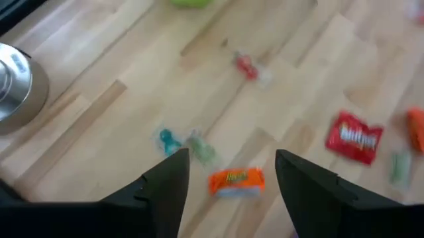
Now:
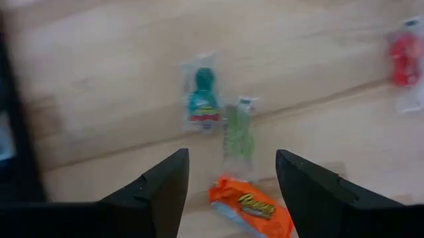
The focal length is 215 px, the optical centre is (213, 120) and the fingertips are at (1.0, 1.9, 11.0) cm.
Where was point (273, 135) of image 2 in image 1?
[220, 138]
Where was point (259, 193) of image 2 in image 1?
[233, 169]
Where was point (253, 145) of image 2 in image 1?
[213, 149]
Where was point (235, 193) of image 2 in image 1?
[222, 178]
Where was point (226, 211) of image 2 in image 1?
[224, 191]
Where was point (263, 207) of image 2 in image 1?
[240, 174]
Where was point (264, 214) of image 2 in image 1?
[243, 178]
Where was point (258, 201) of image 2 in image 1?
[235, 173]
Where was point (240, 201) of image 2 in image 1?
[228, 180]
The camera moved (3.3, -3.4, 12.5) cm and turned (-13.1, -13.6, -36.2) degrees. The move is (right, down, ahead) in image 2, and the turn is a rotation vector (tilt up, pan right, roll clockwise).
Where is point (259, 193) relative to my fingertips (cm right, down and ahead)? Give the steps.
In image 1: (233, 169)
Lens distortion: small
With the camera's turn undone = (233, 169) rotated by (13.1, 13.6, 36.2) degrees = (263, 141)
Disparity in y = 141 - 193 = -52 px
Pixels from centre = 141 - 120 = 21 px
Depth = (focal length · move down - pixels from centre · move ahead) / disparity = (215 · (-3.4) - 21 · 12.5) / (-52) = (-731 - 262.5) / (-52) = -993.5 / (-52) = 19.1 cm
Right of the camera = (x - centre x) · depth / focal length = (259 - 213) · 19.1 / 215 = 4.1 cm
Down from the camera = (y - centre y) · depth / focal length = (193 - 120) · 19.1 / 215 = 6.5 cm
Offset = (right, down, depth) - fingertips = (4.1, 6.5, 19.1) - (1.0, 1.9, 11.0) = (3.1, 4.6, 8.1) cm
Between the fingers? no
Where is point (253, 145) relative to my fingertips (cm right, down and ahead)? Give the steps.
In image 1: (213, 149)
Lens distortion: small
With the camera's turn undone = (213, 149) rotated by (13.1, 13.6, 36.2) degrees = (259, 113)
Disparity in y = 113 - 145 = -32 px
Pixels from centre = 113 - 120 = -7 px
Depth = (focal length · move down - pixels from centre · move ahead) / disparity = (215 · (-3.4) - (-7) · 12.5) / (-32) = (-731 - (-87.5)) / (-32) = -643.5 / (-32) = 20.1 cm
Right of the camera = (x - centre x) · depth / focal length = (253 - 213) · 20.1 / 215 = 3.7 cm
Down from the camera = (y - centre y) · depth / focal length = (145 - 120) · 20.1 / 215 = 2.3 cm
Offset = (right, down, depth) - fingertips = (3.7, 2.3, 20.1) - (1.0, 1.9, 11.0) = (2.7, 0.4, 9.1) cm
Between the fingers? no
